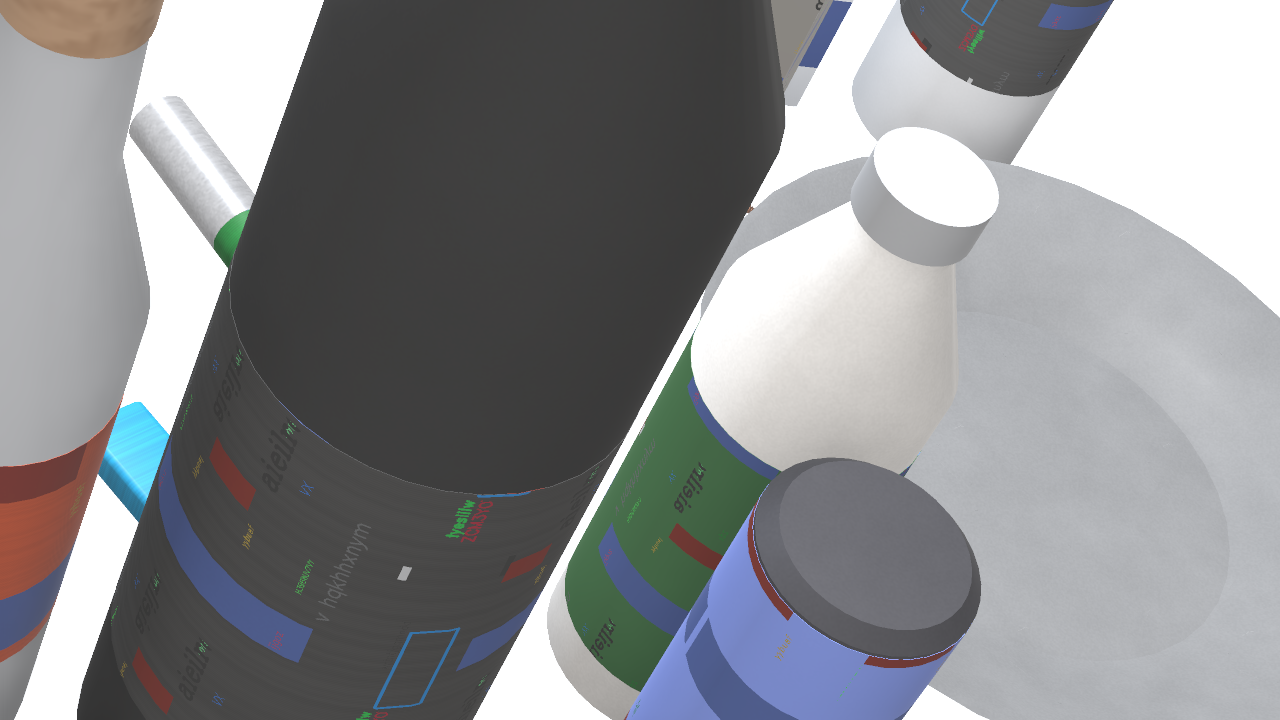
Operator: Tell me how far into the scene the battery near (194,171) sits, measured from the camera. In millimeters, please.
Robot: Looks like 758mm.
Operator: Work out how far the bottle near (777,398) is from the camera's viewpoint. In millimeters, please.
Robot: About 618mm.
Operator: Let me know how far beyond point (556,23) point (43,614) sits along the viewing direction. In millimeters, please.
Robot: Depth difference is 144mm.
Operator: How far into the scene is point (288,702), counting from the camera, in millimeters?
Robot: It's about 580mm away.
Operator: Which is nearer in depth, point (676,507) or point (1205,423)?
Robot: I'd say point (676,507).
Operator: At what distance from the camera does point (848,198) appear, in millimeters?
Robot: I'd estimate 841mm.
